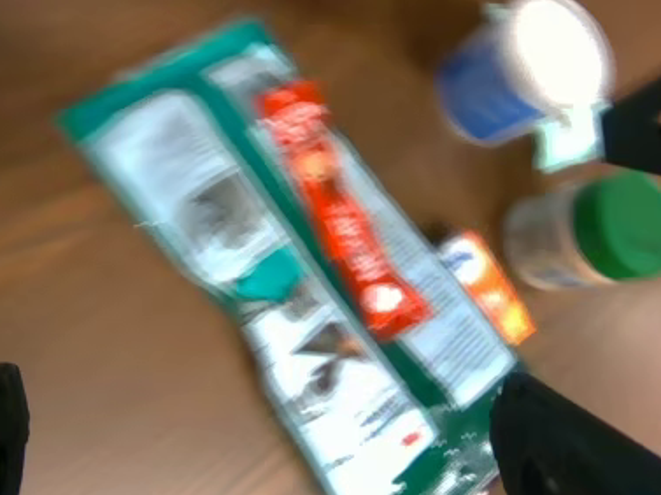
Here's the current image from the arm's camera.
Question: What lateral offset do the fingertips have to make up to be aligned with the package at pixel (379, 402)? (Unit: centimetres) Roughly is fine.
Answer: 6 cm to the right.

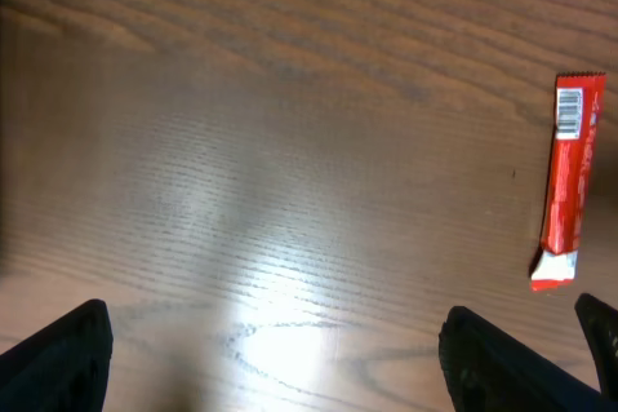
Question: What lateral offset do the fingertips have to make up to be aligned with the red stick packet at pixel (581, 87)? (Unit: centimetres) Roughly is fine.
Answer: 20 cm to the right.

